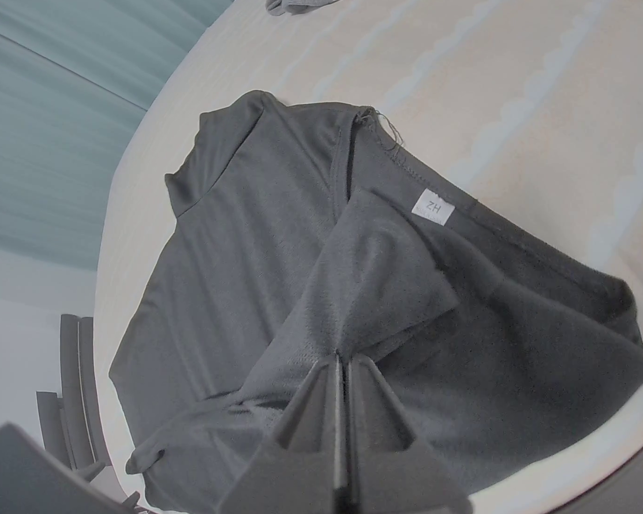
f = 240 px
What distance separates the spot at [414, 174] from the spot at [377, 159], in cm?
2.8cm
Judging by depth only, is the spot at [414, 174] nearer to the viewer than the spot at [357, 80]? Answer yes or no.
yes
Figure out the depth difference between the spot at [173, 244] and the closer spot at [392, 168]
Give it in cm.
14.3cm
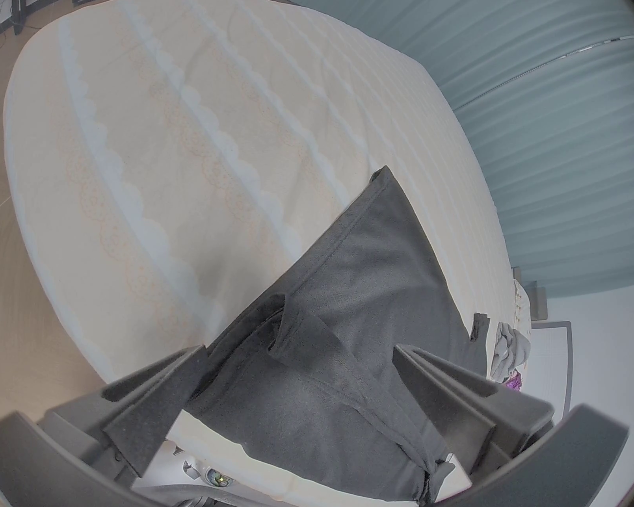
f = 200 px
What distance separates the spot at [410, 207] from the spot at [420, 156], in cm?
17.3cm
Judging by depth only, is the spot at [341, 364] nearer to the viewer than the spot at [355, 302]? Answer yes or no.
yes
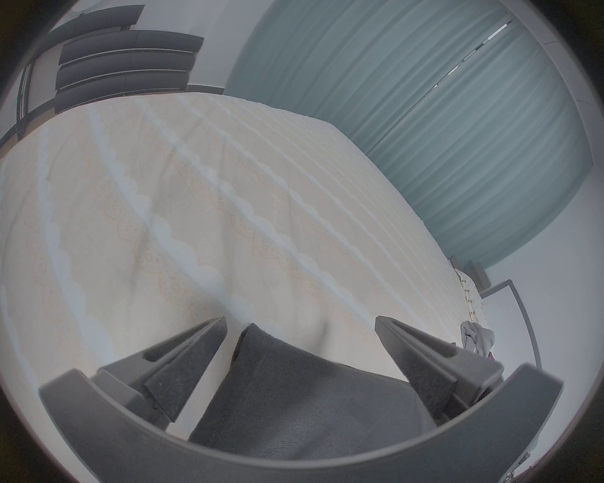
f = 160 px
What distance separates the spot at [274, 303] from the spot at [334, 112], in cm?
155.8cm
Judging by depth only, is the spot at [334, 112] nearer to the viewer than the spot at [191, 124]? Answer yes or no.
no
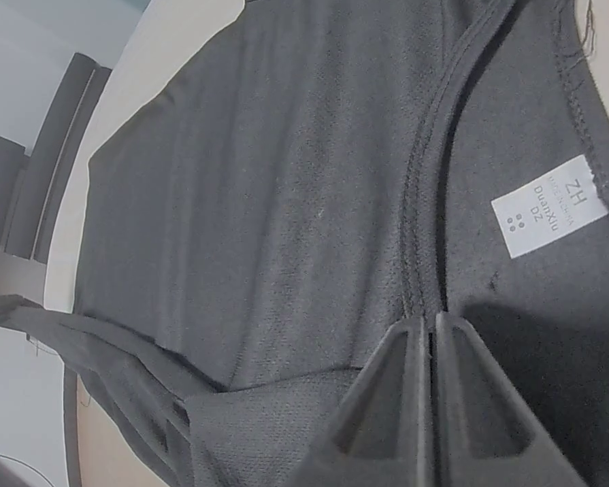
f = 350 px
What distance separates the spot at [320, 364] from the spot at [419, 92], in cm?
11.0cm
Judging by depth only, is the spot at [320, 364] nearer to the viewer than the spot at [529, 198]? Answer yes or no.
no
